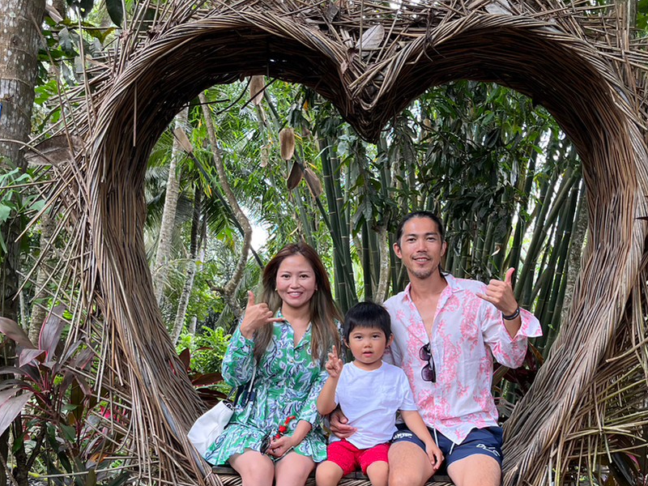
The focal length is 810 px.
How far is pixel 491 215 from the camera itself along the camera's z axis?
3336 mm

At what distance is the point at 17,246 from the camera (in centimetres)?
255

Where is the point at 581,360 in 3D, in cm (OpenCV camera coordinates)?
(72, 33, 221)

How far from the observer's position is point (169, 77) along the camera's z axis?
8.28 feet

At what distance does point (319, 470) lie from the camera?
2287 millimetres

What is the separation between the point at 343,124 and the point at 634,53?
1.42 meters

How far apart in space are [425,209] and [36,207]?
216cm

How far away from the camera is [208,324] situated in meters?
15.0

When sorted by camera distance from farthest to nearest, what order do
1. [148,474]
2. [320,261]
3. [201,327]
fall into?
[201,327] > [320,261] > [148,474]

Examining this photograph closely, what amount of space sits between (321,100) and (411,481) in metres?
1.98

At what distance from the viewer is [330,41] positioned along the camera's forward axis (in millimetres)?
2338

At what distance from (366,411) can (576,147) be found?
108cm

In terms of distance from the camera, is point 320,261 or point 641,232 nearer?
point 641,232

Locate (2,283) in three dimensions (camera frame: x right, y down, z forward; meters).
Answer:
(-0.99, 0.13, 2.51)

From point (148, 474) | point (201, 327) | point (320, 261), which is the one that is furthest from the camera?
point (201, 327)

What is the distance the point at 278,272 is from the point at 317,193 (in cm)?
146

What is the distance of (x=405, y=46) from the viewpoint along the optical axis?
2318 millimetres

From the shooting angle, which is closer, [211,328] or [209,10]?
[209,10]

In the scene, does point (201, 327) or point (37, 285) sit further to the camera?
point (201, 327)

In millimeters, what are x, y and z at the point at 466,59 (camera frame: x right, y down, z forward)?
(434, -556, 2506)

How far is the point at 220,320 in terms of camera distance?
1111cm

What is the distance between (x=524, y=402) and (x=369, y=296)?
1241 millimetres

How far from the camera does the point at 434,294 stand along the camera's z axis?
2.58 metres
